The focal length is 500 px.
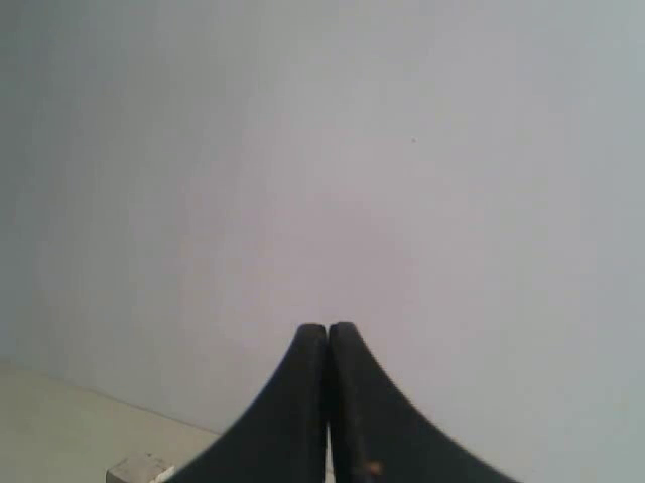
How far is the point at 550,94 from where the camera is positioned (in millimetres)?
623

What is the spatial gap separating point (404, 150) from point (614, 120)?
9.98 inches

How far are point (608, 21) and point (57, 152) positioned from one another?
2.881 ft

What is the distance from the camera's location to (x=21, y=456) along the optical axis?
760 millimetres

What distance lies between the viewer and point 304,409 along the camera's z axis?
0.081 metres

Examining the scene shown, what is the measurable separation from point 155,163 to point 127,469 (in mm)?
533

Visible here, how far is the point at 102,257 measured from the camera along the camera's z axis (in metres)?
0.907

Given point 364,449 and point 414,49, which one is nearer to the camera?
point 364,449

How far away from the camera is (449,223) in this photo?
68.7 centimetres

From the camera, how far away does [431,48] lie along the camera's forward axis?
663 mm

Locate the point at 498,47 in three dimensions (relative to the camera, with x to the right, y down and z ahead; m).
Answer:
(0.226, -0.222, 0.635)

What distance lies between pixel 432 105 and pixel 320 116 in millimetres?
161

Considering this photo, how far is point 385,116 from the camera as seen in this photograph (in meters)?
0.696

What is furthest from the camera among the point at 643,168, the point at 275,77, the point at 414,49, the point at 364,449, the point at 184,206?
the point at 184,206

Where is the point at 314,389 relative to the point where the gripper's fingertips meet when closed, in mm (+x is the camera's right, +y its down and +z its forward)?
(-3, -3, -30)

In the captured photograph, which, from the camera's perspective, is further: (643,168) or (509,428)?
(509,428)

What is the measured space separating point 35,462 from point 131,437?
14.2 centimetres

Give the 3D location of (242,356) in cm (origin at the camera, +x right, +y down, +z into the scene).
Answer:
(-13.1, 22.7, 83.7)

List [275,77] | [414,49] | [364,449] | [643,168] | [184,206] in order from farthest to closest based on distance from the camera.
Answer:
[184,206] > [275,77] > [414,49] > [643,168] > [364,449]

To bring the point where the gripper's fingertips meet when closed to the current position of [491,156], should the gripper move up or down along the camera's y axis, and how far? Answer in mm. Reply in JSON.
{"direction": "up", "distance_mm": 120}

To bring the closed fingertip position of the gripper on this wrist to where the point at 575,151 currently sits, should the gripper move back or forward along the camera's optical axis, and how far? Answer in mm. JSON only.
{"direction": "forward", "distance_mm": 502}

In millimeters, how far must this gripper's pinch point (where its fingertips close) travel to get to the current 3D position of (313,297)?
660

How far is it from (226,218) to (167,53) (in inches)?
11.00

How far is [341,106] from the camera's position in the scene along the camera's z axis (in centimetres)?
71.5

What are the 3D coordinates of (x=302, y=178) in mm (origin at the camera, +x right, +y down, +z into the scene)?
(-27, -66, 752)

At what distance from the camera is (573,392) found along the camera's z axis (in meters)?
0.667
